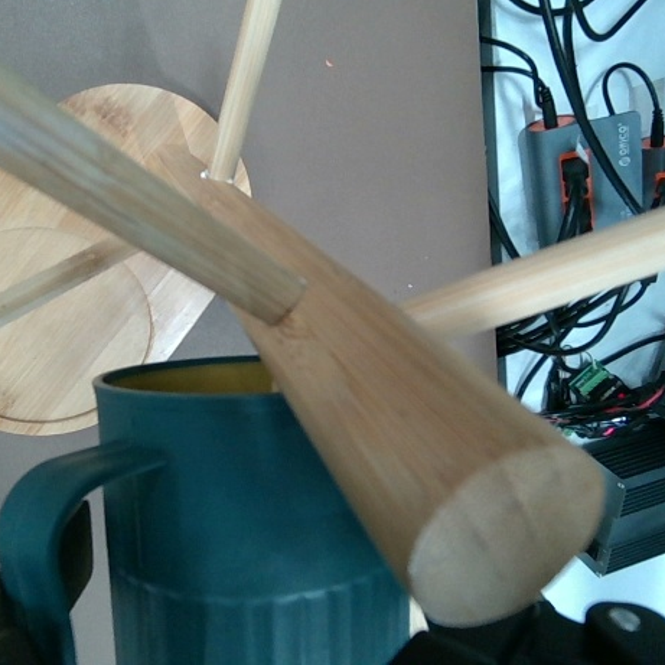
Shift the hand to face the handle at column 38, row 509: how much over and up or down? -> Left 3.3 cm / up 3.6 cm
